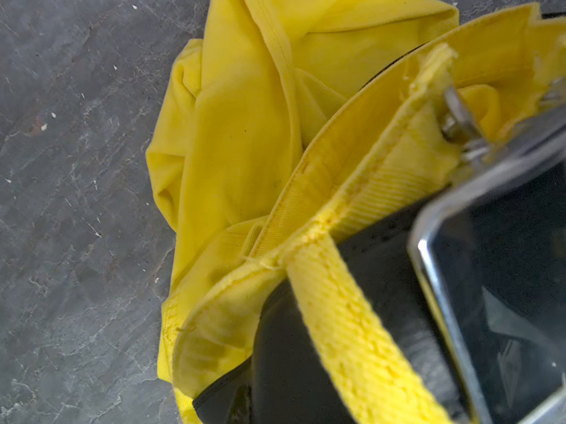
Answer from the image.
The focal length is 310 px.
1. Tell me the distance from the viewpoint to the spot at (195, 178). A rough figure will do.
0.23 m
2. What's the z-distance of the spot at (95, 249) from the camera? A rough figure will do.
0.28 m
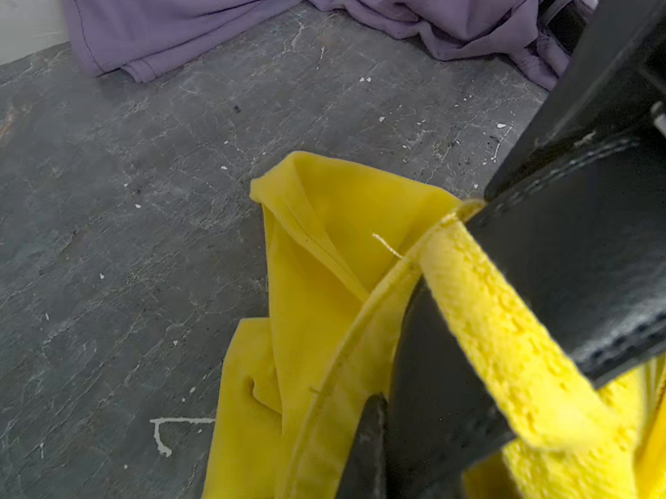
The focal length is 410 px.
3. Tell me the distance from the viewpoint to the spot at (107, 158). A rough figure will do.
0.39 m
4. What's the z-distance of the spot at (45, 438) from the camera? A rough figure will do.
0.31 m
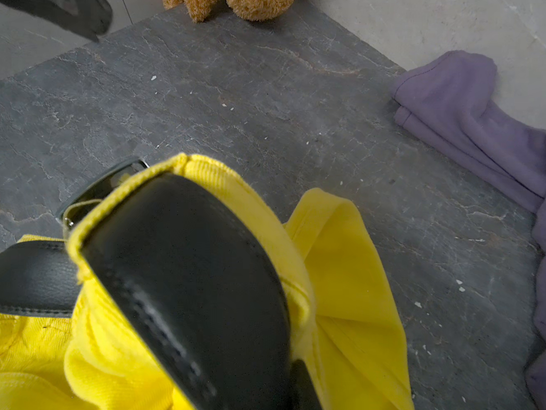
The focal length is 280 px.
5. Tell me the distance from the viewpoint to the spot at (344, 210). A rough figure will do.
0.28 m
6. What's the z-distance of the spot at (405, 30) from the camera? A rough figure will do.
0.43 m
